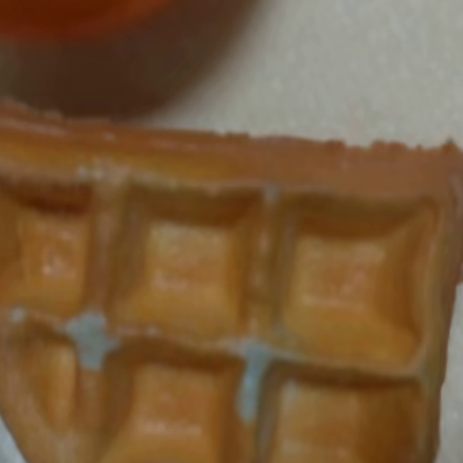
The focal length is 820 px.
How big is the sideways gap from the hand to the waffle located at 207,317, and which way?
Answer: 3 mm right
